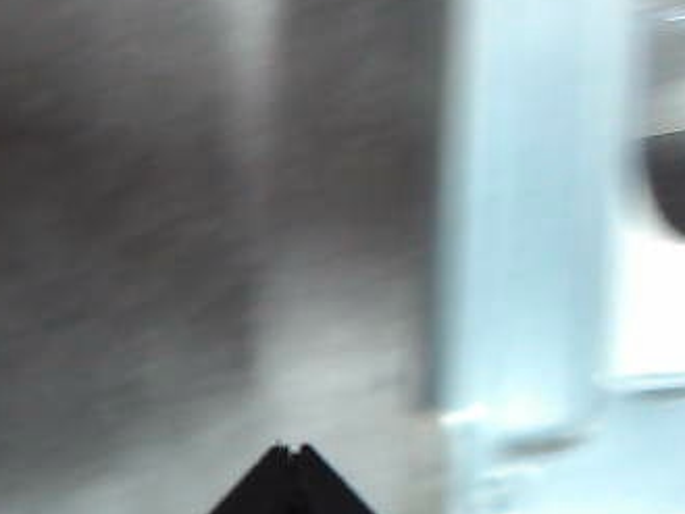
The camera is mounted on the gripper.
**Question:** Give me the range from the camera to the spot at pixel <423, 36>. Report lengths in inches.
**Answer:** Around 6.6 inches.

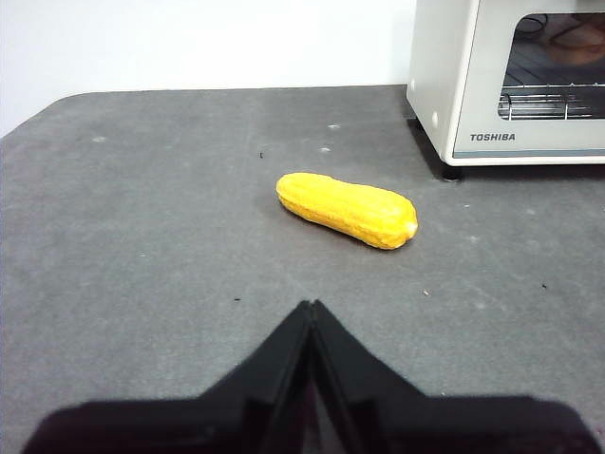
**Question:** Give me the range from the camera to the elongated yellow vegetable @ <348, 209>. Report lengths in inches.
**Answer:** Around 13.3 inches.

